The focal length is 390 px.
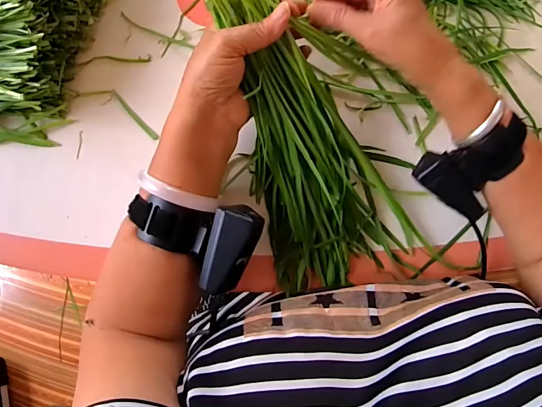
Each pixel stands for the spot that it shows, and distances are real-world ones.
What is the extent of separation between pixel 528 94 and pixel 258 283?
1.226 ft

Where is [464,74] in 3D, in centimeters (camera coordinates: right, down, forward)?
(14.4, -8.9, 25.2)

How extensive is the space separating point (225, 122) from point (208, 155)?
30 millimetres

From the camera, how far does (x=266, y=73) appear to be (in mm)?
299

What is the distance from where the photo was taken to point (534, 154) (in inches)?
10.28

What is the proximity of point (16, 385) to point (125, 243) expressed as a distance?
1090 millimetres

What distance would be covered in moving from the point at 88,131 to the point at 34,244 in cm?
12.9

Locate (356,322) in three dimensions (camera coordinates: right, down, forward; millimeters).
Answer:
(63, 91, 280)

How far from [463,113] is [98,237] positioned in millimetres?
334

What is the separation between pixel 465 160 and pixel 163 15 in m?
0.329

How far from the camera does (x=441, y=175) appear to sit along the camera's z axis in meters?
0.299

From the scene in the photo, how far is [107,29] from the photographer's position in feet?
1.193

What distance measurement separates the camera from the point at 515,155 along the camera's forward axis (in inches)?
10.35

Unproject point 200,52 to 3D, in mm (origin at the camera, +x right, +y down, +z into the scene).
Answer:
(-54, -113, 277)

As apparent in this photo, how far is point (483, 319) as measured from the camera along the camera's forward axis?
0.235 m

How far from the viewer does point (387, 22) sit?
0.832 ft

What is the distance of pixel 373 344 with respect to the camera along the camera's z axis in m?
0.252

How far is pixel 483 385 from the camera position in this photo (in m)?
0.191
